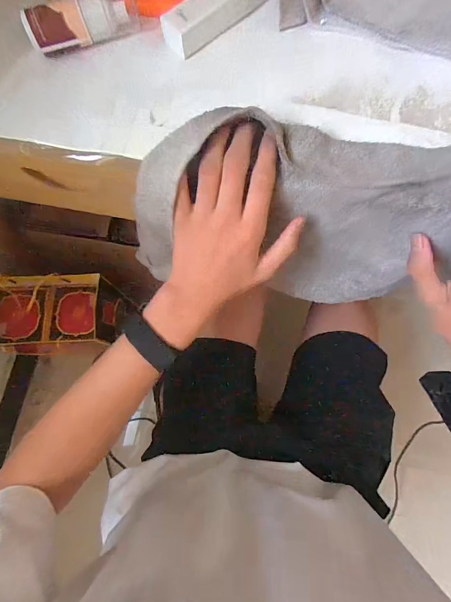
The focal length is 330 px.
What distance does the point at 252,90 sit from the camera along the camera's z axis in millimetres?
287

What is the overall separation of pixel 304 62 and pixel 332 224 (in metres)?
0.145

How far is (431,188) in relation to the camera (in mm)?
260

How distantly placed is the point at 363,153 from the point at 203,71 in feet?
0.521

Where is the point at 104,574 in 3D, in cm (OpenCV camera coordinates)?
(-9.3, 20.9, 25.5)

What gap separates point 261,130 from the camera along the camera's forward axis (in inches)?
9.75

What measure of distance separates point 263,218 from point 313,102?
0.374ft

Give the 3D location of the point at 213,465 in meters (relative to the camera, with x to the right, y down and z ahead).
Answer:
(-0.016, 0.219, 0.441)

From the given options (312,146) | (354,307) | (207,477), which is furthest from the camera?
(354,307)

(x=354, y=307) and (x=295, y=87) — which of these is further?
(x=354, y=307)

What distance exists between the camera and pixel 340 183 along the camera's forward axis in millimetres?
261

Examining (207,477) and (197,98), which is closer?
(197,98)

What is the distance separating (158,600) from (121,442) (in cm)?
56.9

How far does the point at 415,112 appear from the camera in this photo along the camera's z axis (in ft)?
0.921

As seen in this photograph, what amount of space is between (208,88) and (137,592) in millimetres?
405

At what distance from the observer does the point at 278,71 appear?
0.289 m

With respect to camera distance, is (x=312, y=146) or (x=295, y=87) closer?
(x=312, y=146)

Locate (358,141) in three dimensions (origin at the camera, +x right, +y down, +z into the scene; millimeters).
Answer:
(109, -130, 266)

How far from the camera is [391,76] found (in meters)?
0.287

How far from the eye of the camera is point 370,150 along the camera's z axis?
0.265 m

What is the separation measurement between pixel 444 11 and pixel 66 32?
33.8 cm

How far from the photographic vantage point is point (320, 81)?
0.933 feet

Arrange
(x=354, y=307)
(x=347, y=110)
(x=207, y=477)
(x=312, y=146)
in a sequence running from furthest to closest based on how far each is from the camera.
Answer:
(x=354, y=307) > (x=207, y=477) > (x=347, y=110) > (x=312, y=146)
